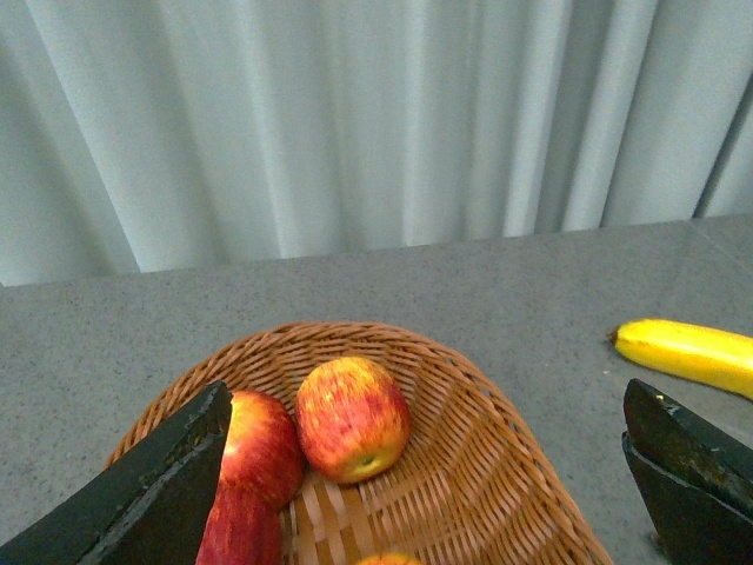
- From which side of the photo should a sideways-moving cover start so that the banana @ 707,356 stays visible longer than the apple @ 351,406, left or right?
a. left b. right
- a.
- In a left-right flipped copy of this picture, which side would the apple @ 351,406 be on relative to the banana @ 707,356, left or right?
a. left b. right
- b.
